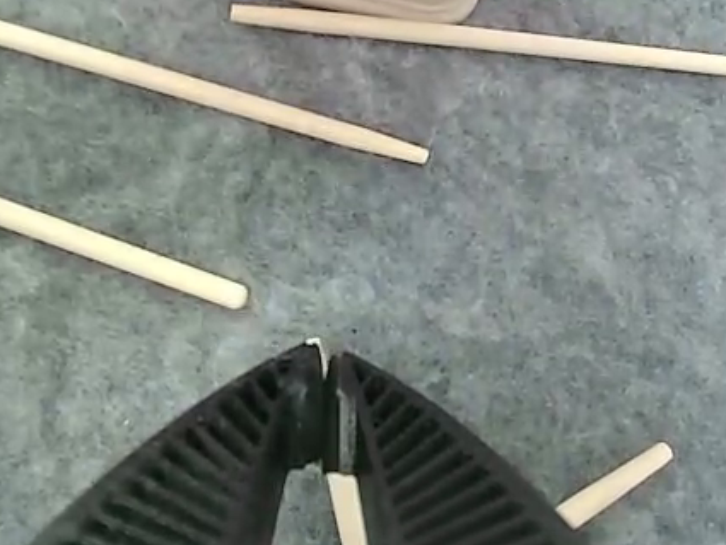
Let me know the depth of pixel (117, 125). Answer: 0.181m
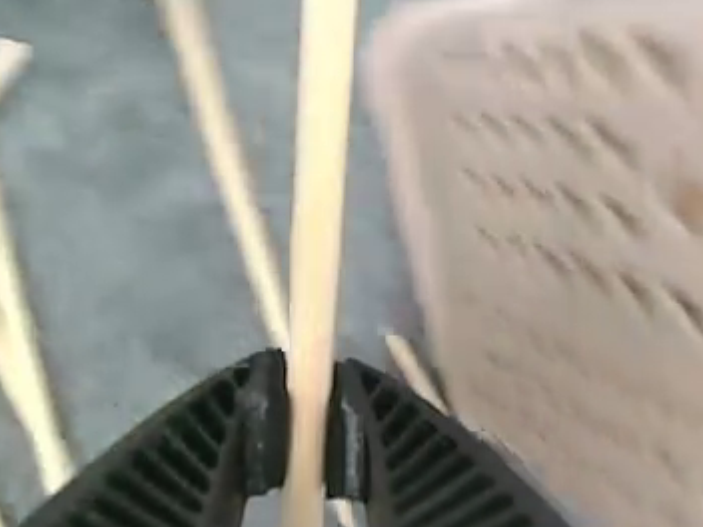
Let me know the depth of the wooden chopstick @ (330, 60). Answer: 0.123m
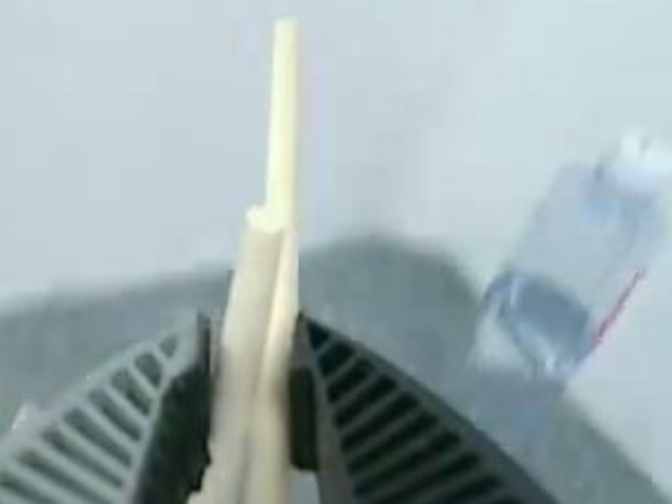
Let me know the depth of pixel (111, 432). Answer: 0.102m
